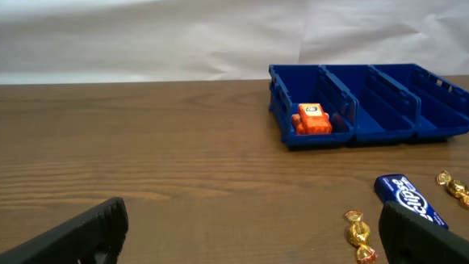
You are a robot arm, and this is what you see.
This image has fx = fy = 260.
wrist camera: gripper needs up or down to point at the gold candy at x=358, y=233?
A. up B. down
B. down
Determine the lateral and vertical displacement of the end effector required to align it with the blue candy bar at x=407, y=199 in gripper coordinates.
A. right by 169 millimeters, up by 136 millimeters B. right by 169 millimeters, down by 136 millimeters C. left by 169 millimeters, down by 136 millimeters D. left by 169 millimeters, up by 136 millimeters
B. right by 169 millimeters, down by 136 millimeters
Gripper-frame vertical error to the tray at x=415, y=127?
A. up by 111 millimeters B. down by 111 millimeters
B. down by 111 millimeters
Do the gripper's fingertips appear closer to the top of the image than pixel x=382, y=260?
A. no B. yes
B. yes
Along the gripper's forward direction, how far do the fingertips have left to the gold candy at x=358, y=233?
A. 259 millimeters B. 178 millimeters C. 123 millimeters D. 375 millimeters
C. 123 millimeters
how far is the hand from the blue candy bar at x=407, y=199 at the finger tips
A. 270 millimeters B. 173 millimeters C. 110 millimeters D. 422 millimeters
A. 270 millimeters
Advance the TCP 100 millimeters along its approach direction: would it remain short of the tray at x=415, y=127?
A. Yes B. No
A. Yes
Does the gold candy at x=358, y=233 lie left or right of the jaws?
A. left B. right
B. right
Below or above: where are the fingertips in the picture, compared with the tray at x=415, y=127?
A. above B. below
B. below
